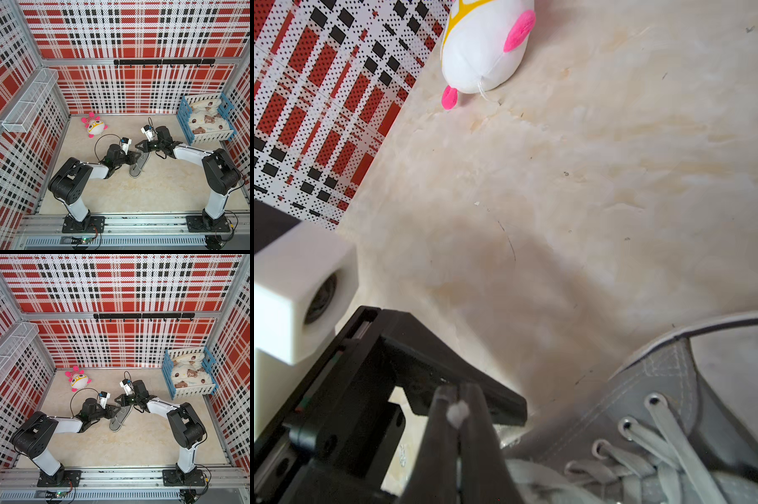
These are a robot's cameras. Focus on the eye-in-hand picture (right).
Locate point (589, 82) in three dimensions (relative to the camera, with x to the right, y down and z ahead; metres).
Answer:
(0.075, -0.147, 0.280)

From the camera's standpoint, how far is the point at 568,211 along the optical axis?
249mm

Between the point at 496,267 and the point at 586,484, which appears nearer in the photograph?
the point at 586,484

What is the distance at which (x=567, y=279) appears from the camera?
0.231m

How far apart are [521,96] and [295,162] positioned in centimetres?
44.1

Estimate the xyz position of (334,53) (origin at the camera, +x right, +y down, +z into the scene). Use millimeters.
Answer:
(-305, -332, 451)

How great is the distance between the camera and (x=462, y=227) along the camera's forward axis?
12.28 inches

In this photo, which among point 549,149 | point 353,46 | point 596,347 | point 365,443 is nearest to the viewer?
point 365,443

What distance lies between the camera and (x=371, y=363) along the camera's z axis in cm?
13.2

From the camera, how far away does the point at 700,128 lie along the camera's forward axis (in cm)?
21.6

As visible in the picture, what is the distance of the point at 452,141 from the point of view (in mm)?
374

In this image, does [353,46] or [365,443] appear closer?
[365,443]

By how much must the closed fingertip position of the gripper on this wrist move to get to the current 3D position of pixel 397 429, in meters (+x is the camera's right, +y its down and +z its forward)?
(-0.047, 0.048, 0.063)

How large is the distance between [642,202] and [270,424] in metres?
0.246

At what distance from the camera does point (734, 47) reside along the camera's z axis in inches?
8.75

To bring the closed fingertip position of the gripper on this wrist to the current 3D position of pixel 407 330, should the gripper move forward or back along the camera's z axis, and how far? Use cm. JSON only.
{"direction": "forward", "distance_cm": 5.1}

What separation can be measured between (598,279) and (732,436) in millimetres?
104

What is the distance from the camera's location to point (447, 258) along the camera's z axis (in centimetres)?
31.1

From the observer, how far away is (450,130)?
38.9cm

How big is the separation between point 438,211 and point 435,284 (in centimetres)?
8.9

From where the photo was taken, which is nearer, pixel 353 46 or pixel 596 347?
pixel 596 347

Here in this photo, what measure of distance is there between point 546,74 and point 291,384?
13.36 inches

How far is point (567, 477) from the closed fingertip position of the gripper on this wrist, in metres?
0.086

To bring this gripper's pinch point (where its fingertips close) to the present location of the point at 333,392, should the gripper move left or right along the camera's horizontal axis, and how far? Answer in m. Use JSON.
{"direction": "left", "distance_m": 0.059}

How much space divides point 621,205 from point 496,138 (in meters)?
0.165

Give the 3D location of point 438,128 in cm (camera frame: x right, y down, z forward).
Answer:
(-10.1, -17.1, 40.6)

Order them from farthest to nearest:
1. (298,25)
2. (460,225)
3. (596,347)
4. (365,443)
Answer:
(298,25), (460,225), (596,347), (365,443)
